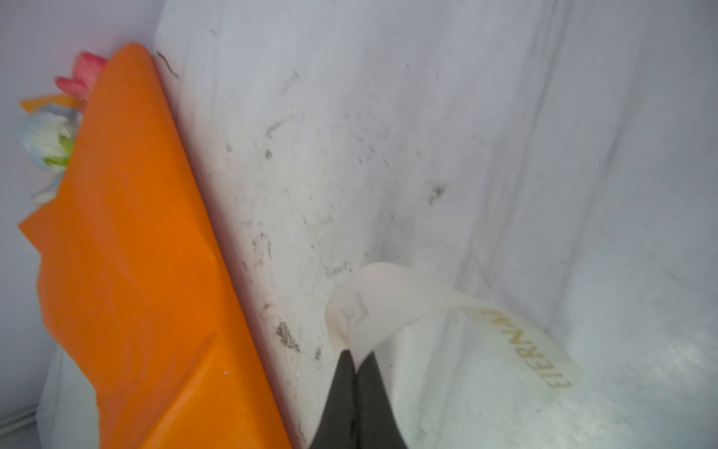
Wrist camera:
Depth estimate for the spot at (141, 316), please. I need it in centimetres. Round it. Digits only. 23
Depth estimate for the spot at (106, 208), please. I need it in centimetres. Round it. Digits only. 25
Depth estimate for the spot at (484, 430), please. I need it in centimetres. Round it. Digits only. 13
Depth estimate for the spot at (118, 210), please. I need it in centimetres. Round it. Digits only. 25
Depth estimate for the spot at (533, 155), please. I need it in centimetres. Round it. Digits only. 12
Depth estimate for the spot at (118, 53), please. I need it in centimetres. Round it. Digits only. 28
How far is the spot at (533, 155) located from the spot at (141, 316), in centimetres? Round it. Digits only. 32
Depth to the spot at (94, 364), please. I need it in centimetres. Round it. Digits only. 25
